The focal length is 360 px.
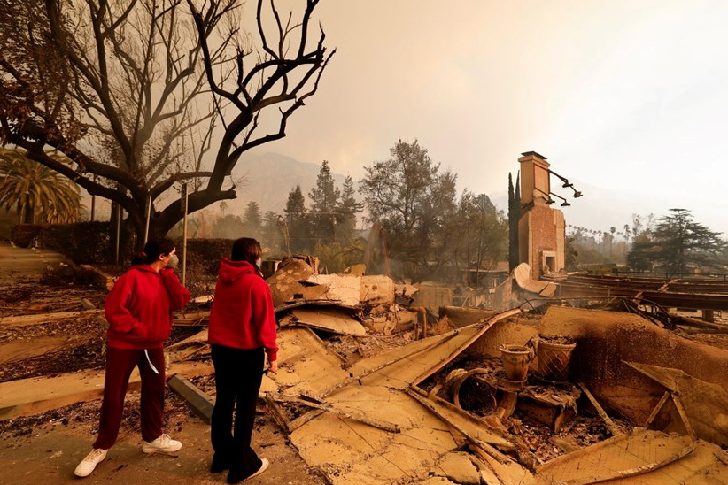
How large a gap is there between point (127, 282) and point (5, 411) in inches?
105

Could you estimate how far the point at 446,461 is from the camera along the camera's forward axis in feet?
11.5

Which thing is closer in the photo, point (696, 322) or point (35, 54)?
point (696, 322)

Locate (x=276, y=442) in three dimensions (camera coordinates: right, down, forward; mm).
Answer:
(-821, 1906, 3581)

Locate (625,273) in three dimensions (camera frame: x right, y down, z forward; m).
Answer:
(20.55, 2.43, 27.90)

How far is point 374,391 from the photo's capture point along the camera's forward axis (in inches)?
200

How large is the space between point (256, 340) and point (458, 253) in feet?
97.8

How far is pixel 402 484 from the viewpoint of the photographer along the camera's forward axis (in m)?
3.10

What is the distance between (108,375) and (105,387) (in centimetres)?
9

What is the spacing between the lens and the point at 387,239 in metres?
29.6

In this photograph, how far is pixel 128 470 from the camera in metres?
3.05

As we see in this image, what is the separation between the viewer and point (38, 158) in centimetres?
1133

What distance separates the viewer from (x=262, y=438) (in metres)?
3.67

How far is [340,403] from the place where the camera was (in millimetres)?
4576

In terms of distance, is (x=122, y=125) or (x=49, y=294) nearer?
(x=49, y=294)

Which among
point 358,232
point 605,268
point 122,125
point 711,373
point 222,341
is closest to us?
point 222,341

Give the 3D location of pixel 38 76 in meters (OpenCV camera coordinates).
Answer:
(-9.20, -4.73, 10.45)

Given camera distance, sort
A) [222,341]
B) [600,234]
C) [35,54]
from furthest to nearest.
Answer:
[600,234] > [35,54] > [222,341]

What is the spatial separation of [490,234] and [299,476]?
36352mm

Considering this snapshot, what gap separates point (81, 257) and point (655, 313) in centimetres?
2119

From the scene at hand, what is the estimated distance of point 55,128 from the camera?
411 inches

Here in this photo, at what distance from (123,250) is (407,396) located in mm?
15882

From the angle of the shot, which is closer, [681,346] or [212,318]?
[212,318]
